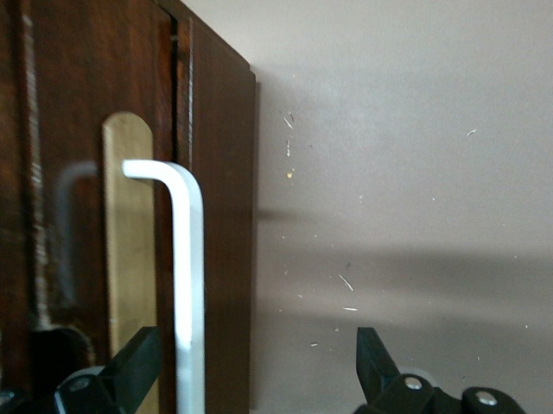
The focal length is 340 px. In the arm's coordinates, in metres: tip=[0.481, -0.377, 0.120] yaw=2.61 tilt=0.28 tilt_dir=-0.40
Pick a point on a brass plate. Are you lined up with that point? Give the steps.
Brass plate: pixel (130, 260)
Spot straight below the gripper: (309, 264)
Error right in the image ≈ -0.050 m
Error up in the image ≈ 0.044 m
Image right, in the arm's axes = (cos(yaw), sin(yaw)) = (cos(2.61), sin(2.61)) = (-0.862, 0.507)
Image up, in the arm's axes = (-sin(yaw), cos(yaw)) = (-0.507, -0.862)
Move = error right × image right + error up × image up = -0.050 × (-0.862, 0.507) + 0.044 × (-0.507, -0.862) = (0.021, -0.063) m
New position = tip + move = (0.481, -0.377) + (0.021, -0.063) = (0.502, -0.440) m
Length of the move = √(0.021² + (-0.063)²) = 0.066 m
Lined up (within 0.02 m)? 0.066 ≥ 0.02, so no
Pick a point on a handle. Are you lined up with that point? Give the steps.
Handle: pixel (188, 276)
Spot straight below the gripper: (309, 264)
Error right in the image ≈ -0.021 m
Error up in the image ≈ 0.038 m (measured parallel to the ground, though from here the point appears below the landing spot)
Image right, in the arm's axes = (cos(yaw), sin(yaw)) = (cos(2.61), sin(2.61)) = (-0.862, 0.507)
Image up, in the arm's axes = (-sin(yaw), cos(yaw)) = (-0.507, -0.862)
Move = error right × image right + error up × image up = -0.021 × (-0.862, 0.507) + 0.038 × (-0.507, -0.862) = (-0.001, -0.043) m
New position = tip + move = (0.481, -0.377) + (-0.001, -0.043) = (0.480, -0.420) m
Length of the move = √((-0.001)² + (-0.043)²) = 0.043 m
Lined up (within 0.02 m)? 0.043 ≥ 0.02, so no
